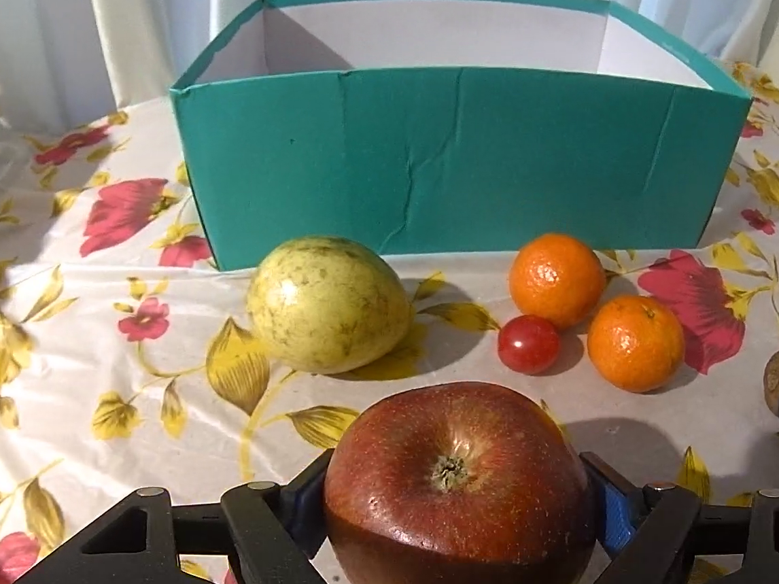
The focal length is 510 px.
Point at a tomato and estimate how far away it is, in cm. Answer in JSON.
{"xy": [529, 342], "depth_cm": 21.6}
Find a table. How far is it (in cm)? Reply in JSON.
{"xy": [83, 364], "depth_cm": 21.0}
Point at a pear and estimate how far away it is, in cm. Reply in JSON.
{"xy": [328, 303], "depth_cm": 17.9}
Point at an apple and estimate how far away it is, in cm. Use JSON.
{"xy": [457, 487], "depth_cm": 9.8}
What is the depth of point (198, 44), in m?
0.391
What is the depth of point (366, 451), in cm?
10.6
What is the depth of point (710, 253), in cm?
29.1
